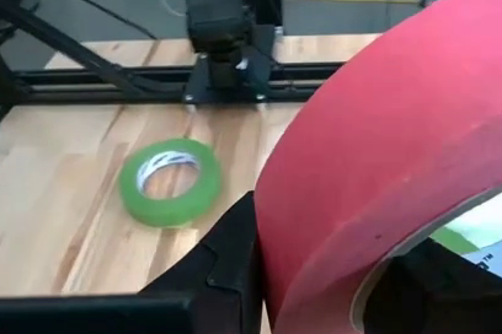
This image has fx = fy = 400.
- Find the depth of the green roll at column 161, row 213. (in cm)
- Approximately 45.4 cm.
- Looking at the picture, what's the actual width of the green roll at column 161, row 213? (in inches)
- Approximately 4.7 in.
